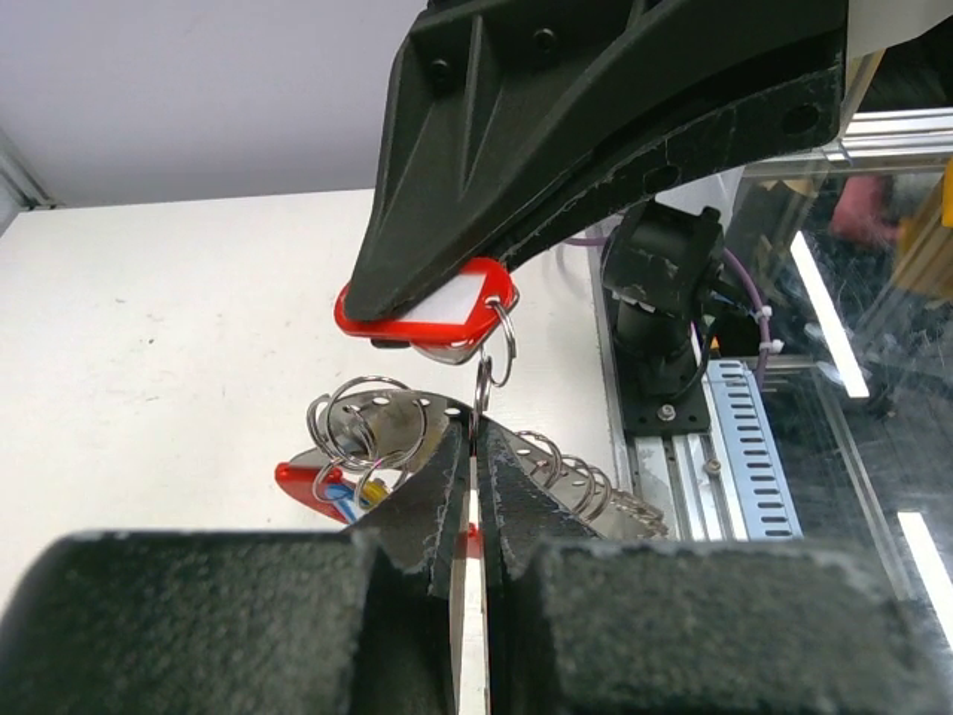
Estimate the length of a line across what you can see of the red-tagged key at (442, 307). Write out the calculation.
Actual size ~ 4.1 cm
Endpoints: (343, 330), (515, 292)
Apparent size = sqrt((515 - 343)**2 + (330 - 292)**2) = 176 px
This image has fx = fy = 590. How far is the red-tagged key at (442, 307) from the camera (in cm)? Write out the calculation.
Depth = focal length * actual size / apparent size = 590 * 4.1 / 176 = 13.7 cm
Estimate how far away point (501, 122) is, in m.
0.140
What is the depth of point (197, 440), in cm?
50.6
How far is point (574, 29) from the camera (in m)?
0.136
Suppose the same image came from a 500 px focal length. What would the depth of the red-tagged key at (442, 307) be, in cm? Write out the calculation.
Depth = focal length * actual size / apparent size = 500 * 4.1 / 176 = 11.6 cm
